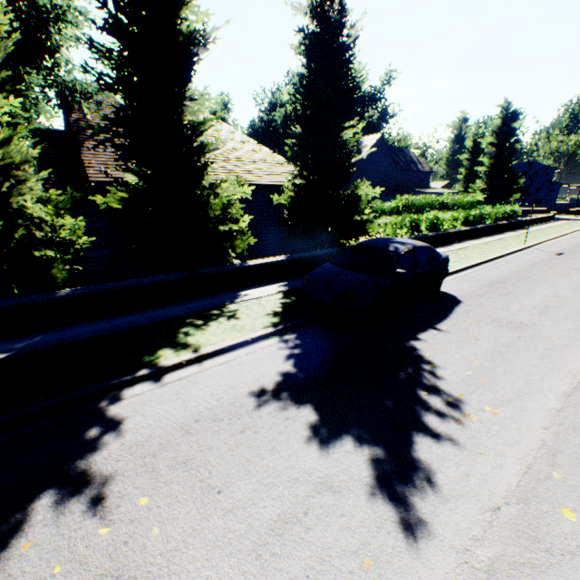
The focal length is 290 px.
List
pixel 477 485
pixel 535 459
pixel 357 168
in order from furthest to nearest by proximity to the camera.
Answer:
pixel 357 168 > pixel 535 459 > pixel 477 485

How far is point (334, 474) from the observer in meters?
3.09

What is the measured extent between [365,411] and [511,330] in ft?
14.8

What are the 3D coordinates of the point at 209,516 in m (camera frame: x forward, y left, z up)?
(2.70, 0.75, -2.10)

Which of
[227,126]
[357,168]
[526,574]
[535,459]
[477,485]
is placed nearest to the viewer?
[526,574]

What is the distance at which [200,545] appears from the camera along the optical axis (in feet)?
8.11

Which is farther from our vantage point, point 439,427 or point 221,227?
point 221,227

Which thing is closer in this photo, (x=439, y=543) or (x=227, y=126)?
(x=439, y=543)

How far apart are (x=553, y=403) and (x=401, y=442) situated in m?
2.45

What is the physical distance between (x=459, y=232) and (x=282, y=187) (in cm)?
1202

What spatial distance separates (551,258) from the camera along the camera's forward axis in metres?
13.3

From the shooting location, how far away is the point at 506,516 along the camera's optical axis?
8.71 feet

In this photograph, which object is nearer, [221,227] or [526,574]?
[526,574]

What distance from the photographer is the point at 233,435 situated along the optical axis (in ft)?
11.9

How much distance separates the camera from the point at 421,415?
390 centimetres

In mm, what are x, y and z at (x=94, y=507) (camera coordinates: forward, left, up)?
(2801, 1886, -2096)

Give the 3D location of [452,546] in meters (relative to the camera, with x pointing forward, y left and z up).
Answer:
(2.43, -1.36, -2.15)

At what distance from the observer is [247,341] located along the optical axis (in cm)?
591

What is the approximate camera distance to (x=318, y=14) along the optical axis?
10680 millimetres

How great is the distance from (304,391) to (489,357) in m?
3.53

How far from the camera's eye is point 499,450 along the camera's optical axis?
10.9ft

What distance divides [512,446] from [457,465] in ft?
2.68

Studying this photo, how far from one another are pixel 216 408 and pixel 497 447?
3552mm
